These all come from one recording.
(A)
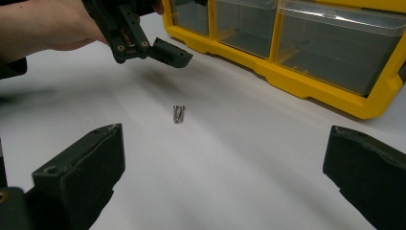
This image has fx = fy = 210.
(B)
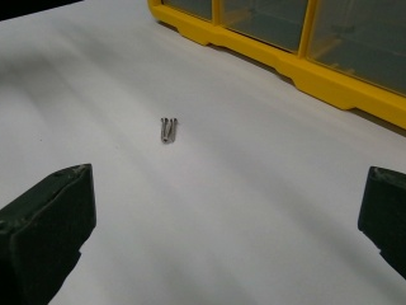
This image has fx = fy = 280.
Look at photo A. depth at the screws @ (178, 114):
9.9 inches
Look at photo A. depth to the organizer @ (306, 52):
9.4 inches
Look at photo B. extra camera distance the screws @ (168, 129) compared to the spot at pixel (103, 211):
2.1 inches
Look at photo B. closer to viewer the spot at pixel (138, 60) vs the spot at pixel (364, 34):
The spot at pixel (364, 34)
